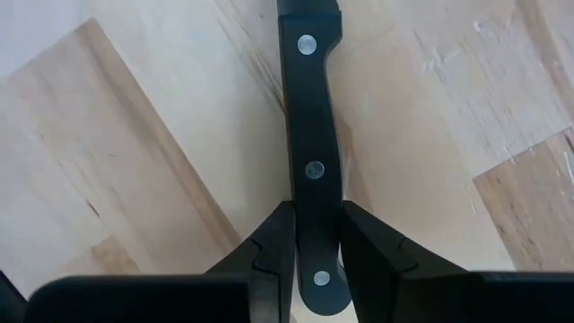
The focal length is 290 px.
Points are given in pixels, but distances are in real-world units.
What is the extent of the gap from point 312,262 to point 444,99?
0.247ft

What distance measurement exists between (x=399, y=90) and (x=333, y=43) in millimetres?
31

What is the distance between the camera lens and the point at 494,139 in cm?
10.7

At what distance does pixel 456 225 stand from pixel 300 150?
0.07m

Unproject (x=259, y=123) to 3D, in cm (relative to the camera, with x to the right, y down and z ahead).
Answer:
(-1.3, -1.4, 10.8)

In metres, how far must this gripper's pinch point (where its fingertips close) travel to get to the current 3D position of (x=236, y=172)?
0.04

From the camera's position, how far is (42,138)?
11.0 cm

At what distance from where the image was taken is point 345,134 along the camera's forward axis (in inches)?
4.24

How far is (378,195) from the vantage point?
112mm

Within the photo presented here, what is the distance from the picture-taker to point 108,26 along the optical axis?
10.2 centimetres

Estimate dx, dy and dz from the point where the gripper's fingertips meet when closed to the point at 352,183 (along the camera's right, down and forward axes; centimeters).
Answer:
(1.2, -1.0, 0.2)

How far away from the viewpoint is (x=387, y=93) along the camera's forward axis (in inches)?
4.12

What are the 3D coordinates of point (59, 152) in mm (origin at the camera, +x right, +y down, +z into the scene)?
(-91, -4, 111)

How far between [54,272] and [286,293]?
0.363 feet

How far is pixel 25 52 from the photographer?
0.10 metres

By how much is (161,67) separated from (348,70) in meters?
0.07

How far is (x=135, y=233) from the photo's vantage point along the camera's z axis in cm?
11.7

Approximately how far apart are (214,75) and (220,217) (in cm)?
5.4

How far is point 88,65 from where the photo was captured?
0.10 meters

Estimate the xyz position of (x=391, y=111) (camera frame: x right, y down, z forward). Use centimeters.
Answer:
(3.6, -1.8, 10.6)

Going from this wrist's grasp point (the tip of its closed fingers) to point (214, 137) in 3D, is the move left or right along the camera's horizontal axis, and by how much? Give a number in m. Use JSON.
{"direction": "left", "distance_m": 0.040}

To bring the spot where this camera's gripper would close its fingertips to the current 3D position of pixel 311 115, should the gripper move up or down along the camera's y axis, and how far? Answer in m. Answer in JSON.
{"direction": "up", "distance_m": 0.034}
